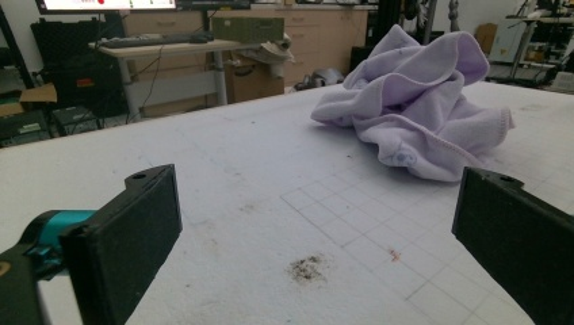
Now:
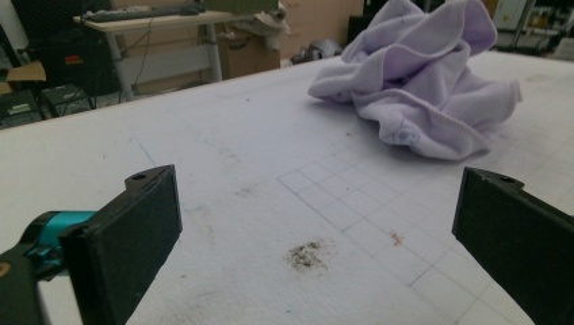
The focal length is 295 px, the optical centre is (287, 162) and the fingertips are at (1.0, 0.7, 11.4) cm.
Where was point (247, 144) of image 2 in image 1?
[251, 163]
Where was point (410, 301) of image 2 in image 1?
[407, 313]
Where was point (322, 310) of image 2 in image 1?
[322, 321]
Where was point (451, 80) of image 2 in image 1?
[447, 107]
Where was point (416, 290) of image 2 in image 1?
[412, 303]
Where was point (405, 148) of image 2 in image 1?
[403, 170]
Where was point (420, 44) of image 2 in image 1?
[417, 73]
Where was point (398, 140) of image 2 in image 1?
[396, 161]
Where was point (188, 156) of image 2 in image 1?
[195, 173]
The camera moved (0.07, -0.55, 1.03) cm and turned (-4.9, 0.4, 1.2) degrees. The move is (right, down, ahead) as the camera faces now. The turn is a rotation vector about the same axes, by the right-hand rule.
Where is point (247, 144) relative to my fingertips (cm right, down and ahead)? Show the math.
In image 1: (251, 163)
Lens distortion: small
Corrected for the turn = (251, 163) rotated by (4.9, -0.4, -1.2) degrees = (249, 138)
Shift in y = 138 - 144 = -6 px, too small to triangulate
Estimated depth ≈ 27.9 cm
Right of the camera = (x - centre x) · depth / focal length = (247 - 287) · 27.9 / 295 = -3.8 cm
Down from the camera = (y - centre y) · depth / focal length = (144 - 162) · 27.9 / 295 = -1.7 cm
From the fingertips = (right, down, depth) - fingertips = (-3.8, -1.7, 27.9) - (1.0, 0.7, 11.4) = (-4.8, -2.4, 16.5) cm
Would closing now pinch that exact spot? no
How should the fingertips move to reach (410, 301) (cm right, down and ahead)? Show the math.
In image 1: (407, 313)
Lens distortion: small
Corrected for the turn = (407, 313) rotated by (4.9, -0.4, -1.2) degrees = (403, 280)
Shift in y = 280 - 301 = -21 px
Pixels from centre = 280 - 162 = 118 px
Depth = (focal length · move down - pixels from centre · move ahead) / shift = (295 · (-0.55) - 118 · 1.03) / (-21) = (-162.25 - 121.54) / (-21) = -283.79 / (-21) = 13.5 cm
Right of the camera = (x - centre x) · depth / focal length = (410 - 287) · 13.5 / 295 = 5.6 cm
Down from the camera = (y - centre y) · depth / focal length = (301 - 162) · 13.5 / 295 = 6.4 cm
From the fingertips = (right, down, depth) - fingertips = (5.6, 6.4, 13.5) - (1.0, 0.7, 11.4) = (4.6, 5.7, 2.1) cm
Would closing now pinch that exact spot? no
